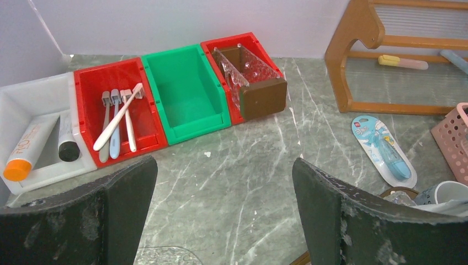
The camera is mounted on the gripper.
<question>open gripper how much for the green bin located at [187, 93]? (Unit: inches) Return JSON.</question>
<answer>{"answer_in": 4.6}</answer>
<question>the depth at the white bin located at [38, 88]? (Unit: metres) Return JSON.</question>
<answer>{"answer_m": 0.421}</answer>
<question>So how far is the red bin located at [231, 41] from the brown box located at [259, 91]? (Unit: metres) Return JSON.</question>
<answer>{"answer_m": 0.185}</answer>
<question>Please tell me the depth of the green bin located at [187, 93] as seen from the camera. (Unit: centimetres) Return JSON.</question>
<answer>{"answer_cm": 51.3}</answer>
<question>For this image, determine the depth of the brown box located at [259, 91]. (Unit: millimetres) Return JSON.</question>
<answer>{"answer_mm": 374}</answer>
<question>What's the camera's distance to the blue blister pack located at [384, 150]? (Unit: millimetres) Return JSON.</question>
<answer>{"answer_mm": 457}</answer>
